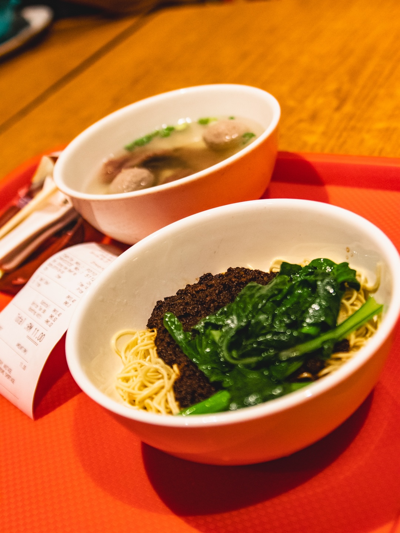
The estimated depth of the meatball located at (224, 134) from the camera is 0.412 m.
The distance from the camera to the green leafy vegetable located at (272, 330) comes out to 0.284 m.
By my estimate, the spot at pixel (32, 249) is 0.401 m from the camera.
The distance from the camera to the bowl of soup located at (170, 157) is 0.426 m.
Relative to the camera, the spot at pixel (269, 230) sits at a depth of 0.334 m.
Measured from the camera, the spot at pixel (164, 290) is 0.339 m away.
